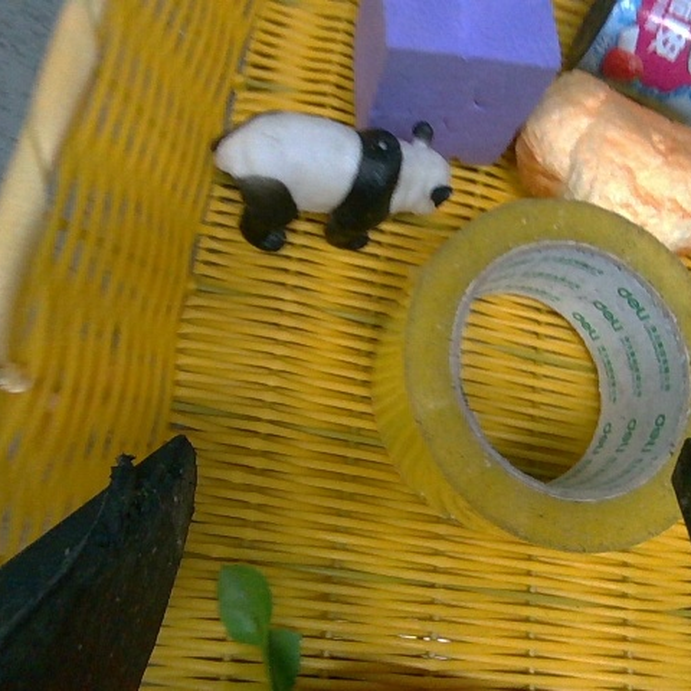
### In a left-right mirrored copy of the photo, which side of the panda figurine is the purple block located at (455, 66) on, right or left?
left

### Which way, right or left, should the robot turn its wrist to bring the purple block located at (455, 66) to the middle of the picture?
right

